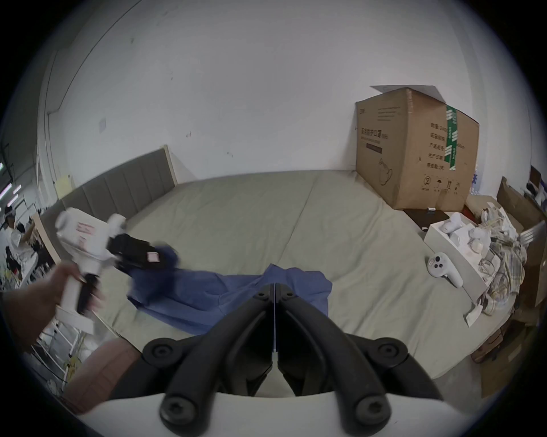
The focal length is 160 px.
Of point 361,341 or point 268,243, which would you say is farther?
point 268,243

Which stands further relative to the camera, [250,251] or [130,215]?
[130,215]

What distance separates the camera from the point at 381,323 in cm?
22.3

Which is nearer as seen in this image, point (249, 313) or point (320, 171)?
point (249, 313)

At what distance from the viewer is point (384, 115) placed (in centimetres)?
52.4

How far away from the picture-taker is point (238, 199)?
0.77 meters

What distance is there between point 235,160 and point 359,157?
2.955 ft

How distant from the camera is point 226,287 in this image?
328 millimetres

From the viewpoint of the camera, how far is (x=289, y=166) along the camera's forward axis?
44.76 inches

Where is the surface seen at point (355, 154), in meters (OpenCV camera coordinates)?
(0.594, -0.465, 1.010)

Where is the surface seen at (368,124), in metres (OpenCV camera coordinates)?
(0.548, -0.548, 0.727)

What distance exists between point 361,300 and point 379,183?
646 millimetres

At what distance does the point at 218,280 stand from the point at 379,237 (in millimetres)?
472

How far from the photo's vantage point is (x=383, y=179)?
25.53 inches

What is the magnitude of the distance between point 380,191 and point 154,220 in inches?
45.90

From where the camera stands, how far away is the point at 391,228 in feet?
1.50

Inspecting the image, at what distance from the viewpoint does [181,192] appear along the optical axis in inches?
40.98
